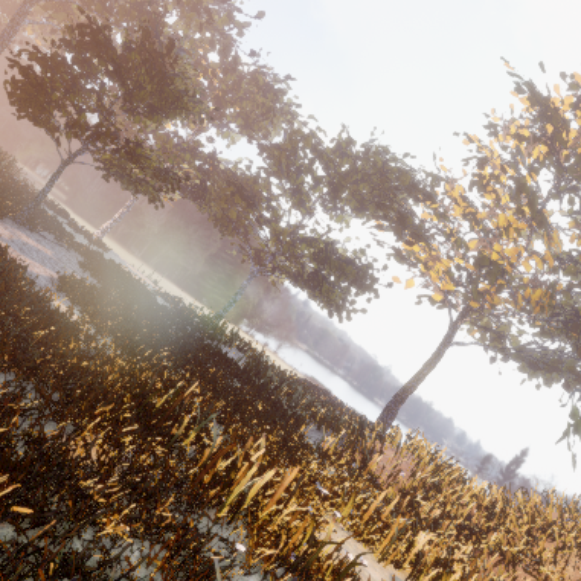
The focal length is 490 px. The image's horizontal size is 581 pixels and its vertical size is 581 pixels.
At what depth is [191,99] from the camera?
20198 millimetres

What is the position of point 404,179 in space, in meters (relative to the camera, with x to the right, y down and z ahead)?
(8.20, -7.81, 34.98)

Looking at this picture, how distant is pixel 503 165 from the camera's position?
37.3 meters

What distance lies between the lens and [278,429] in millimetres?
15322

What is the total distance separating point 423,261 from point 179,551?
33367 mm

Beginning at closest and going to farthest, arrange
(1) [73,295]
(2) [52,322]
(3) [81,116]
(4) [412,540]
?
(2) [52,322] → (4) [412,540] → (1) [73,295] → (3) [81,116]

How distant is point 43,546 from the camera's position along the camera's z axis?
4372mm

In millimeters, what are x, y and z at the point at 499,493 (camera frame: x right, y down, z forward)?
(8222, 8005, 18671)

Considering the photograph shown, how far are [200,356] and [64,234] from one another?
984cm

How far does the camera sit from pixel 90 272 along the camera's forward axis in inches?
754

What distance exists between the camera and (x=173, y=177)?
65.8 ft

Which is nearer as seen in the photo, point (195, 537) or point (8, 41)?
point (195, 537)

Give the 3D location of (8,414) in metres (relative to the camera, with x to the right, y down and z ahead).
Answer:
(-3.35, 1.49, 5.80)

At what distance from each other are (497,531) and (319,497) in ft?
30.4

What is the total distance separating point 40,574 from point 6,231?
14.8 m

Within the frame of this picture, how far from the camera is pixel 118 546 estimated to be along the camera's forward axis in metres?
5.13

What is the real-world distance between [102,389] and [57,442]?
223cm

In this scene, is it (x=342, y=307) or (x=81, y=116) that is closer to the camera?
(x=81, y=116)

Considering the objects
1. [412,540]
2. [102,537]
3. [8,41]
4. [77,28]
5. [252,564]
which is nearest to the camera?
[102,537]

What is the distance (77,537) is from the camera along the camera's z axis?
5.06 meters

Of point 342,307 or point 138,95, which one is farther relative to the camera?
point 342,307

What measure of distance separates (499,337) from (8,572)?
41.4 metres

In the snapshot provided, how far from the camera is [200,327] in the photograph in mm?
25622
